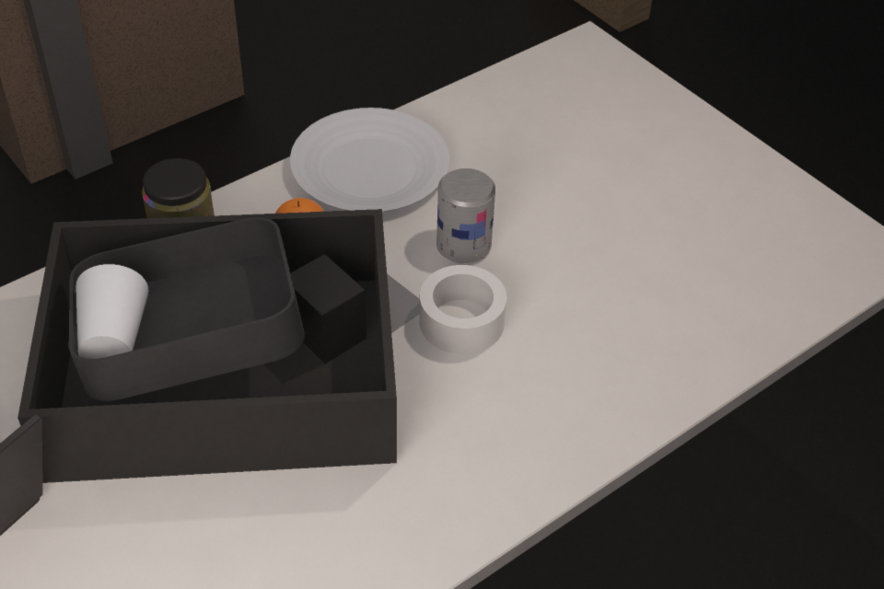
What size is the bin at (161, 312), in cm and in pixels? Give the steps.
Actual size ~ 26.4 cm
Edges: (69, 335), (292, 282)
Size in pixels = sqrt((292 - 69)**2 + (335 - 282)**2) = 229 px
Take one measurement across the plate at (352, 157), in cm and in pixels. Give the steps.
Actual size ~ 22.4 cm
Edges: (290, 156), (448, 160)
Size in pixels = sqrt((448 - 290)**2 + (160 - 156)**2) = 158 px
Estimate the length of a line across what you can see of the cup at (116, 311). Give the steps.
Actual size ~ 7.2 cm
Edges: (76, 311), (143, 311)
Size in pixels = 143 - 76 = 67 px
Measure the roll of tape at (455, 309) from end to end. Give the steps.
Actual size ~ 10.5 cm
Edges: (419, 309), (505, 309)
Size in pixels = 505 - 419 = 86 px
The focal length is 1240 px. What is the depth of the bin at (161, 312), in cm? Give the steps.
Depth = focal length * actual size / size in pixels = 1240 * 26.4 / 229 = 143.0 cm
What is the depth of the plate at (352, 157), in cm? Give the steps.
Depth = focal length * actual size / size in pixels = 1240 * 22.4 / 158 = 175.8 cm
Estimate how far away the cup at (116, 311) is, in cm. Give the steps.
Depth = focal length * actual size / size in pixels = 1240 * 7.2 / 67 = 133.3 cm
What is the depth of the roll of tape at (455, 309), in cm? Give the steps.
Depth = focal length * actual size / size in pixels = 1240 * 10.5 / 86 = 151.4 cm
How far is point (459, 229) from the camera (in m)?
1.603
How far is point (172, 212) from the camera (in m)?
1.585
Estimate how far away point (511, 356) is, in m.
1.543
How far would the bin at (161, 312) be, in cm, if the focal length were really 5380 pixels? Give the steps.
Depth = focal length * actual size / size in pixels = 5380 * 26.4 / 229 = 620.2 cm
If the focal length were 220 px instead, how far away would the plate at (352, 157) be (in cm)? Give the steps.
Depth = focal length * actual size / size in pixels = 220 * 22.4 / 158 = 31.2 cm
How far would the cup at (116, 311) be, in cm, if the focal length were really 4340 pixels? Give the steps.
Depth = focal length * actual size / size in pixels = 4340 * 7.2 / 67 = 466.4 cm
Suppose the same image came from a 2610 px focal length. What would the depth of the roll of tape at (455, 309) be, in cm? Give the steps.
Depth = focal length * actual size / size in pixels = 2610 * 10.5 / 86 = 318.7 cm
